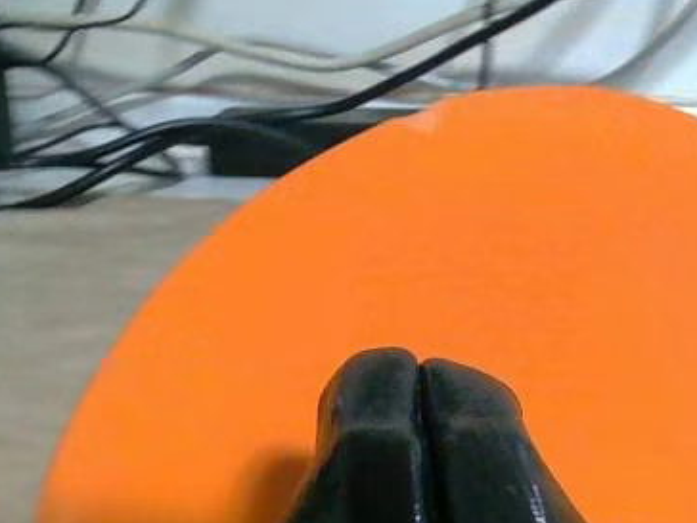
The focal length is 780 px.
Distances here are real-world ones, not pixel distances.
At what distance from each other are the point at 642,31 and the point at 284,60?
0.689ft

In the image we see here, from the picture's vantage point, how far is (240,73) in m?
0.498

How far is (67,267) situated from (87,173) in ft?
0.328

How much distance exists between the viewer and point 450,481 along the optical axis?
6.7 centimetres

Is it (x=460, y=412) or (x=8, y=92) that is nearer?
(x=460, y=412)

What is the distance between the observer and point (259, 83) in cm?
49.5

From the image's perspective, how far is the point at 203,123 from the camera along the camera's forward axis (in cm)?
42.9

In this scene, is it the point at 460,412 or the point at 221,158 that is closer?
the point at 460,412

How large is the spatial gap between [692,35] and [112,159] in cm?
32.9

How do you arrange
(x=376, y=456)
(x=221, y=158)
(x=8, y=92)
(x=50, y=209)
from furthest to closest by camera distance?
1. (x=8, y=92)
2. (x=221, y=158)
3. (x=50, y=209)
4. (x=376, y=456)

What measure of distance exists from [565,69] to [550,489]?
1.436 ft

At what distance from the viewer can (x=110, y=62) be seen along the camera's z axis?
20.30 inches

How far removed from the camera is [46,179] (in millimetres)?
411

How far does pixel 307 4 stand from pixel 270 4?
0.077ft

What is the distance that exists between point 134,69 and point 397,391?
1.552 ft

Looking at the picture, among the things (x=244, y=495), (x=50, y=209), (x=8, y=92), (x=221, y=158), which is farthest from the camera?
(x=8, y=92)

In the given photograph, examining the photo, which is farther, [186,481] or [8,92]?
[8,92]

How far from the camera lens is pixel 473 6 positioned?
17.78 inches

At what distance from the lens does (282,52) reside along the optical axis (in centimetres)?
48.6

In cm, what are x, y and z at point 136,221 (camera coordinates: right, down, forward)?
(-10.2, -1.9, 37.7)

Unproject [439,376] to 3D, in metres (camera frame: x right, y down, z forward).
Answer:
(0.011, 0.014, 0.090)

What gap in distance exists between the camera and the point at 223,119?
1.422ft

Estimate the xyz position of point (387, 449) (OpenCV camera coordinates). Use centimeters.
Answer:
(0.4, 1.7, 7.0)
